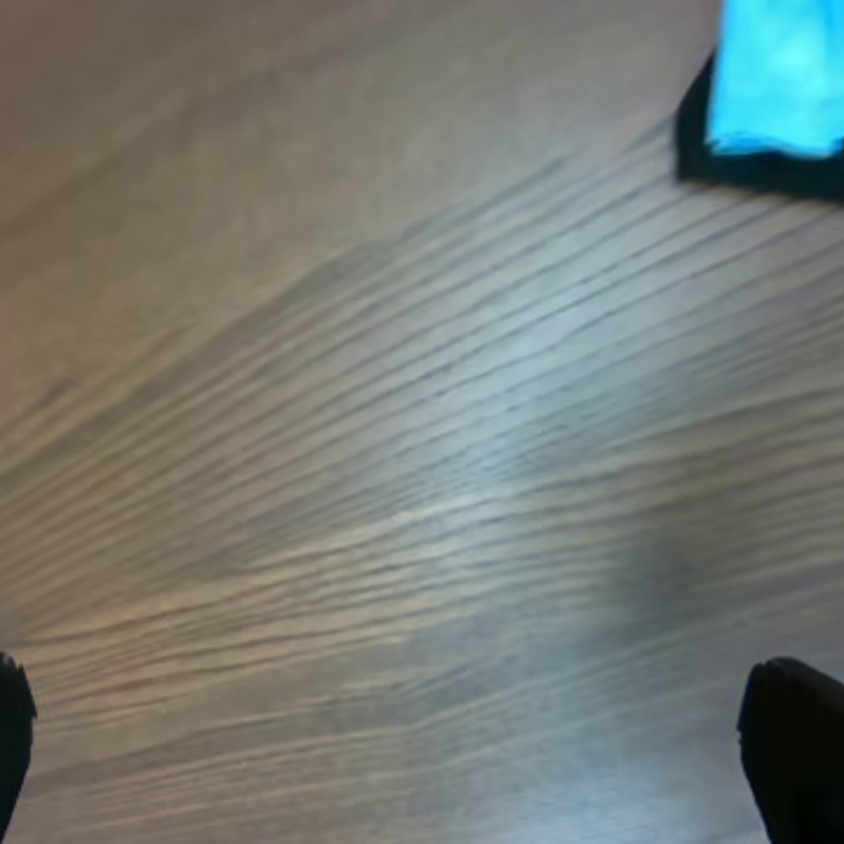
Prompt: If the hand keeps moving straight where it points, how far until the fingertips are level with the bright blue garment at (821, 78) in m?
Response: That'd be 0.221 meters.

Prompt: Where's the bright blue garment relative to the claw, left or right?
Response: Right, I think.

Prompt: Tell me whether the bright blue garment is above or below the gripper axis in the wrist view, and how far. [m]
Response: Jog 0.070 meters up.

